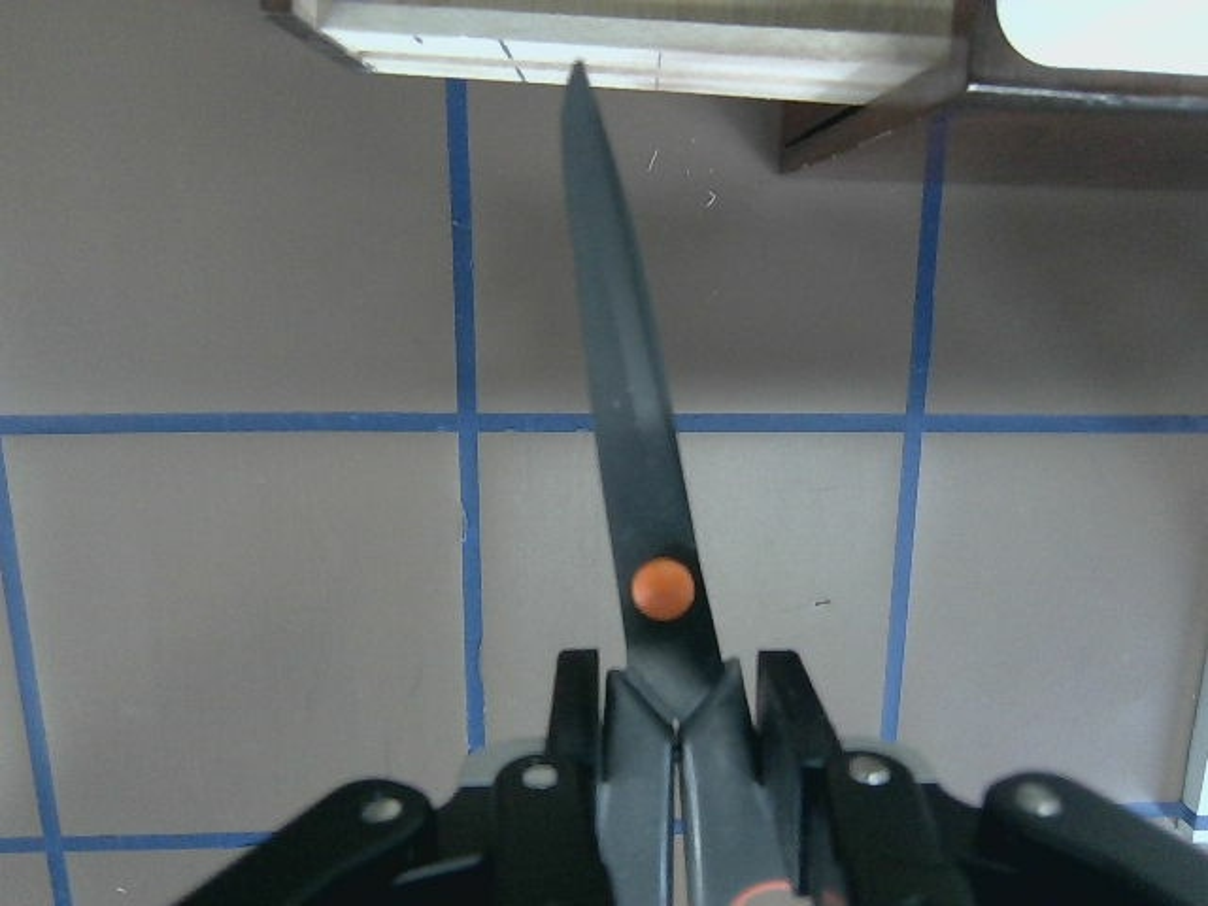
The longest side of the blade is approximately 11 centimeters.
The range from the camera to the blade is 14 centimeters.
